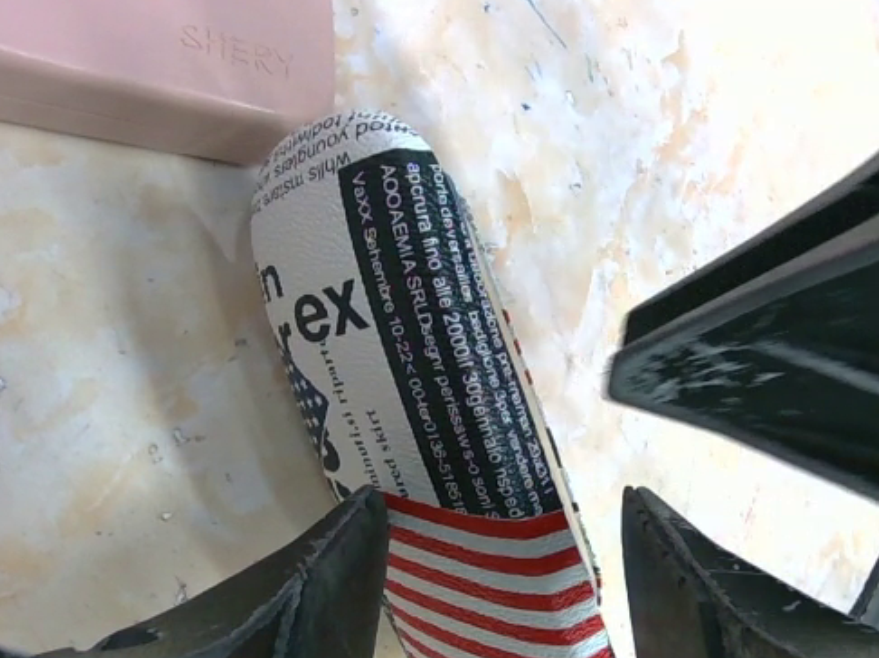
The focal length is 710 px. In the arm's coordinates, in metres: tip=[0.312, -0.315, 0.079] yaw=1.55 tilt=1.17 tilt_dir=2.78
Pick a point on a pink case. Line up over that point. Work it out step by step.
Pink case: pixel (208, 69)
Going straight down, the gripper lands at: (505, 506)
Offset right in the picture ≈ -0.060 m
Offset up in the picture ≈ 0.094 m
Picture right, in the arm's axes = (cos(yaw), sin(yaw)) = (cos(1.55), sin(1.55)) = (0.021, 1.000)
Picture up, in the arm's axes = (-sin(yaw), cos(yaw)) = (-1.000, 0.021)
Move = offset right × picture right + offset up × picture up = -0.060 × (0.021, 1.000) + 0.094 × (-1.000, 0.021) = (-0.095, -0.058) m
Goal = tip + move = (0.312, -0.315) + (-0.095, -0.058) = (0.217, -0.373) m
Distance to move = √((-0.095)² + (-0.058)²) = 0.111 m
Already lined up (within 0.02 m)? 0.111 ≥ 0.02, so no
